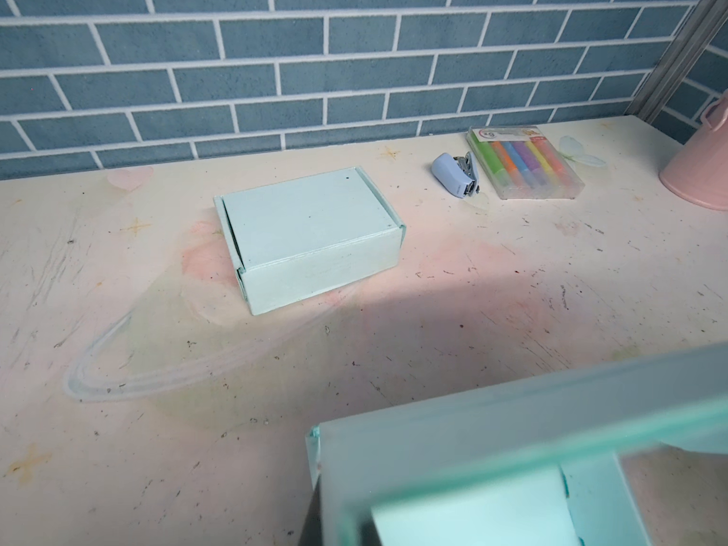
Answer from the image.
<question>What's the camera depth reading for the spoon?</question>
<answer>There isn't a spoon in this view.</answer>
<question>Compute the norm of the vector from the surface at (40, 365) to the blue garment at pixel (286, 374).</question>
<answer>I don't see any blue garment in this image.</answer>
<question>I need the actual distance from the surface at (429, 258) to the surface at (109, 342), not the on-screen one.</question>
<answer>30.0 cm</answer>
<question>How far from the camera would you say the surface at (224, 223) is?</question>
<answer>28.2 cm</answer>
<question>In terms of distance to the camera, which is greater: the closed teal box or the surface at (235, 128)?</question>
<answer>the surface at (235, 128)</answer>
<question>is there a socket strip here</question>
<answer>no</answer>
